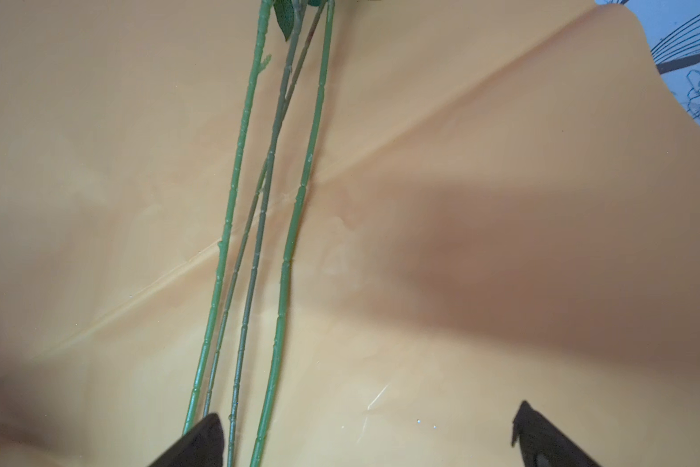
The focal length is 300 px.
Relative position in the image: is the paper near (541, 250) right or left of the thin green stem near (213, 374)?
Answer: right
Does pushing the gripper 7 centimetres ahead make its fingertips overshoot the paper near (541, 250)?
Answer: no
Will moving the gripper forward by 20 centimetres undershoot the thin green stem near (213, 374) at the fingertips?
Answer: no
If the robot picked up the paper near (541, 250), which way would it have to carry it in the image to reach the thin green stem near (213, 374), down or up?
Answer: down
